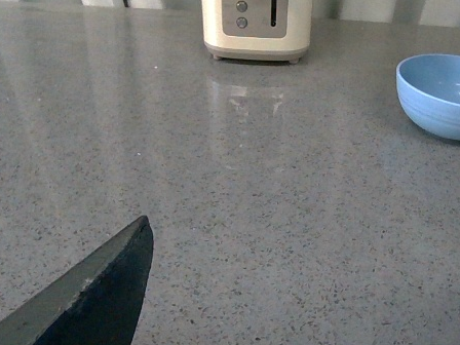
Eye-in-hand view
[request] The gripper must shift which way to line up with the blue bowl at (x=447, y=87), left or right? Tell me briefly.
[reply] My answer: right.
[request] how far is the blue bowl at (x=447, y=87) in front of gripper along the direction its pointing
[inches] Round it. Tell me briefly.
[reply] Approximately 15 in.
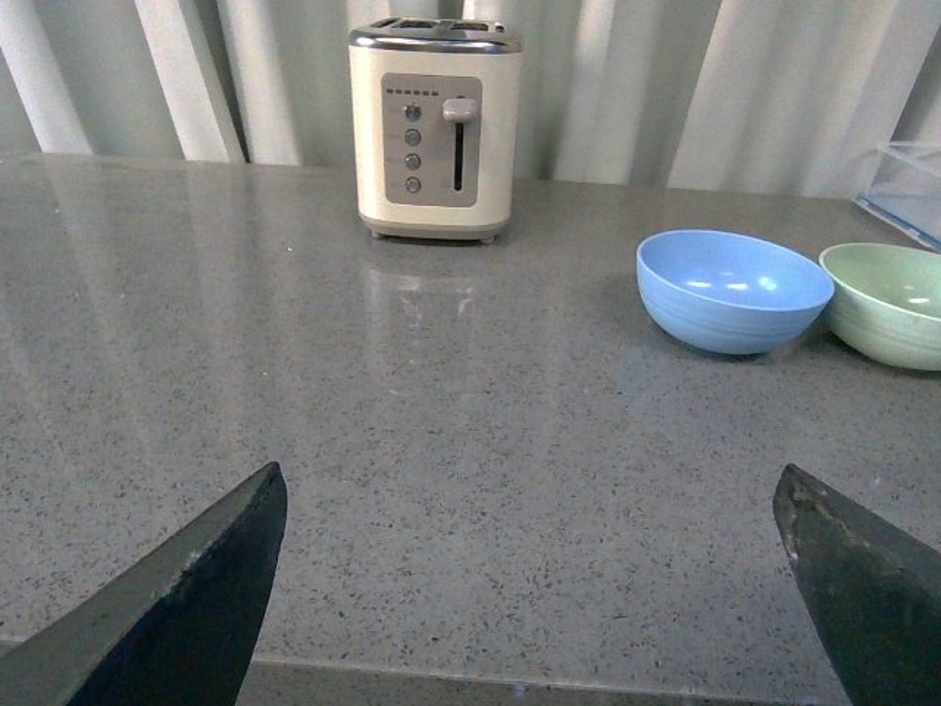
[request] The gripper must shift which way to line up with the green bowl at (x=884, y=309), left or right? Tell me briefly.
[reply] My answer: right.
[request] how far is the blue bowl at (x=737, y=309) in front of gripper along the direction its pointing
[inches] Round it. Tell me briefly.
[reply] Approximately 10 in.
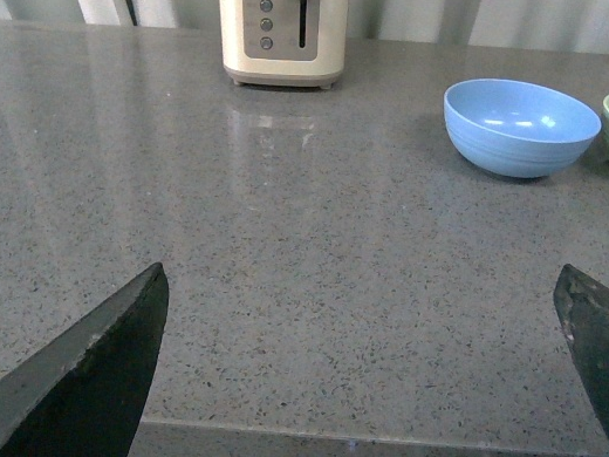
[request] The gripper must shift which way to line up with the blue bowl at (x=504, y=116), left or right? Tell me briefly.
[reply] My answer: right.
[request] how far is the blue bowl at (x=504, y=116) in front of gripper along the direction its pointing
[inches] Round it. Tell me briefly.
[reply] Approximately 15 in.
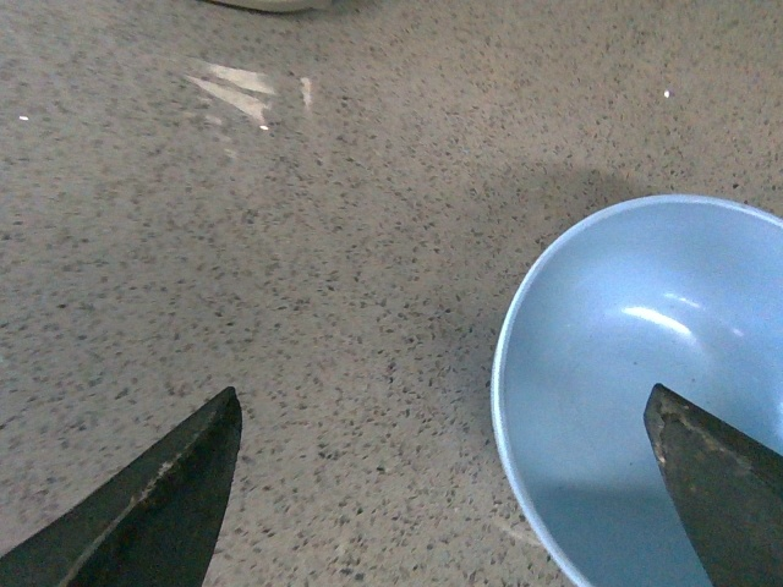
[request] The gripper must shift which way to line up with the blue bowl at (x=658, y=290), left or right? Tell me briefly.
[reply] My answer: right.
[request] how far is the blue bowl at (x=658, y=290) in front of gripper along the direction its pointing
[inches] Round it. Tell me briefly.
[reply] Approximately 3 in.
